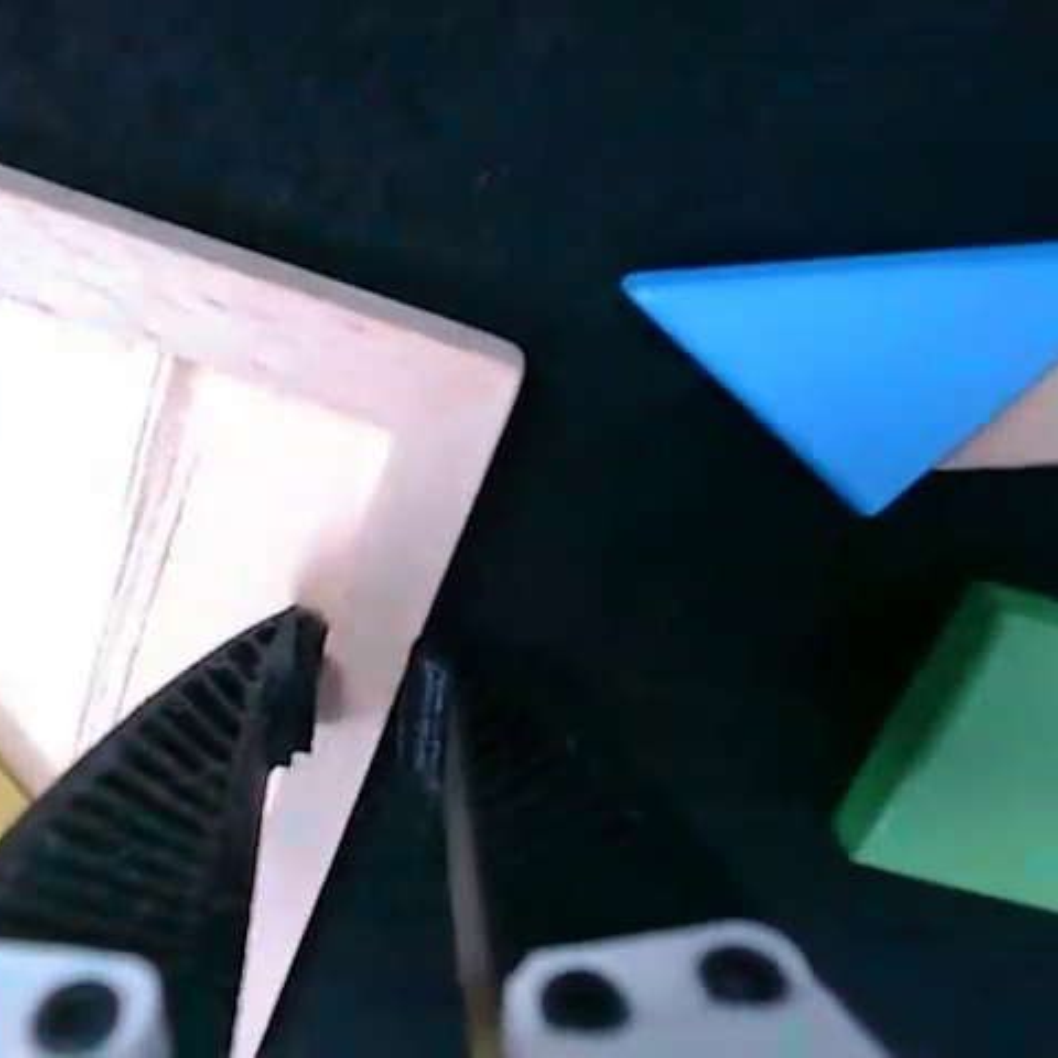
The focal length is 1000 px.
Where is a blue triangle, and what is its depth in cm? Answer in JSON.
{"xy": [867, 355], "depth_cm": 9.4}
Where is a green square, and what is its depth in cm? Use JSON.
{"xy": [1010, 761], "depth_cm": 10.9}
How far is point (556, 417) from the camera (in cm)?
10.6
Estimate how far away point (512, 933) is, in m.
0.082
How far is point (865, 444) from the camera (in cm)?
9.7
